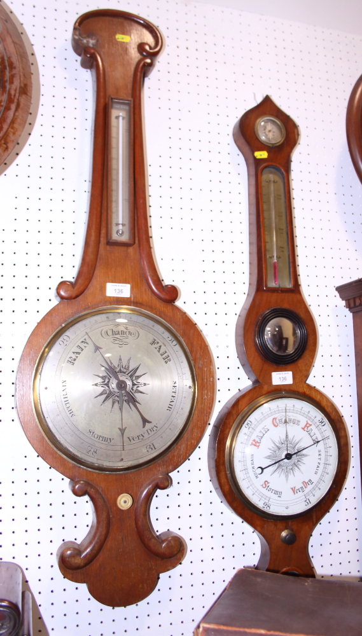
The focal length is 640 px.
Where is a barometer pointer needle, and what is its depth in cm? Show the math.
Position in the image: (121, 385)
Edges: (86, 332), (145, 425)
Size in the image = √((145 − 86)² + (425 − 332)²) = 110 px
True size ≈ 17.4 cm
Distance = focal length × true size / size in the image = 640 × 17.4 / 110 = 101.2 cm
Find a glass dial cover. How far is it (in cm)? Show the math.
Position in the image: (114, 388)
Edges: (67, 456), (162, 321)
Size in the image = √((162 − 67)² + (456 − 321)²) = 165 px
True size ≈ 26.2 cm
Distance = focal length × true size / size in the image = 640 × 26.2 / 165 = 101.6 cm
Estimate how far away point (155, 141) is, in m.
1.146
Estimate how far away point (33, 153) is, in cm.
107.6
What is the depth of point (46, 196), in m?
1.070
